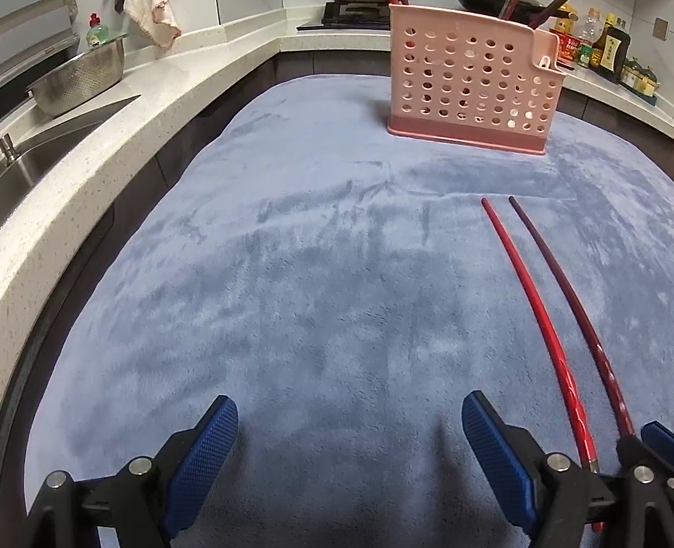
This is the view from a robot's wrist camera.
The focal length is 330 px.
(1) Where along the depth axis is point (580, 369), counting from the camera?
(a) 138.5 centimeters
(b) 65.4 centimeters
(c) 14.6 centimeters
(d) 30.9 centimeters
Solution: (c) 14.6 centimeters
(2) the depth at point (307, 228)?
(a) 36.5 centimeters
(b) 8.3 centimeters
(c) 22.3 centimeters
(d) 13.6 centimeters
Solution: (c) 22.3 centimeters
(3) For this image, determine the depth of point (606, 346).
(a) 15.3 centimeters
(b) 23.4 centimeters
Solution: (a) 15.3 centimeters
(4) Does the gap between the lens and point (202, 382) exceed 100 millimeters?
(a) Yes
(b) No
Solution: (a) Yes
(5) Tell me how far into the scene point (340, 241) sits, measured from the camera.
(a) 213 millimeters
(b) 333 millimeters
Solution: (a) 213 millimeters
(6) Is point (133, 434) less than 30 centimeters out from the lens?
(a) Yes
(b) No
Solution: (a) Yes
